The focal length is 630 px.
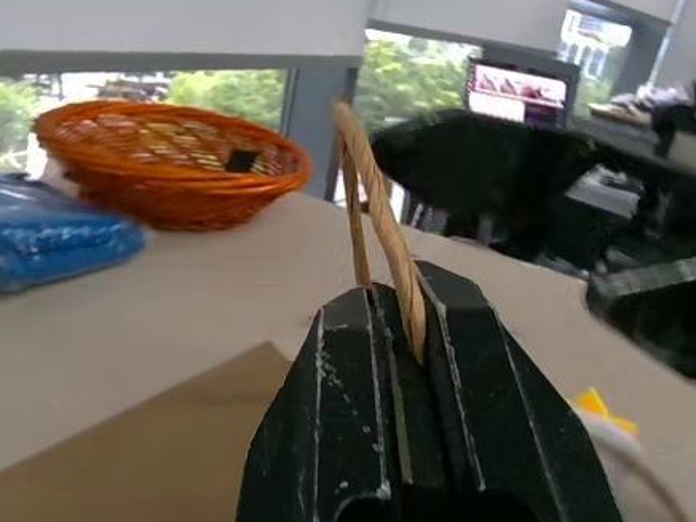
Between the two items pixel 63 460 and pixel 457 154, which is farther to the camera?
pixel 63 460

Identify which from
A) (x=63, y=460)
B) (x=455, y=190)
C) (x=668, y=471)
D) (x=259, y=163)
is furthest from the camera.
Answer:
(x=259, y=163)

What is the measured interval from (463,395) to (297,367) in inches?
0.73

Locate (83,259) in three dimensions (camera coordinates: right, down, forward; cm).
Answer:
(-20.1, -0.1, 47.4)

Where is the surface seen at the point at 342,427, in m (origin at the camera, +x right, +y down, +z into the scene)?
(-0.001, 0.016, 0.061)

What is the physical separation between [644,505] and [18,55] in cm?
79.2

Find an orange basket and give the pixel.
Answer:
[168,163]

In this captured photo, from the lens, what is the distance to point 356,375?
6.7cm

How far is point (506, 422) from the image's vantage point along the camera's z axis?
0.063 meters

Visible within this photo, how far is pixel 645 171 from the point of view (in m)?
0.155

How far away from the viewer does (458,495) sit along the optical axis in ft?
0.195

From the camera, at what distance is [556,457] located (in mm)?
61

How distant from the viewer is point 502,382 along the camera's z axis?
0.067 m

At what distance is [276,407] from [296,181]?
0.559 m

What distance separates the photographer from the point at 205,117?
74.5 cm

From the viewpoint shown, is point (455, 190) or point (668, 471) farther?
point (668, 471)

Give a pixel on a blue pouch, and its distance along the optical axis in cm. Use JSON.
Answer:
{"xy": [21, 230], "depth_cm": 42.9}

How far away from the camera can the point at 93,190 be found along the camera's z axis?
57.2 centimetres

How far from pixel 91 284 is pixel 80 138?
23.8cm
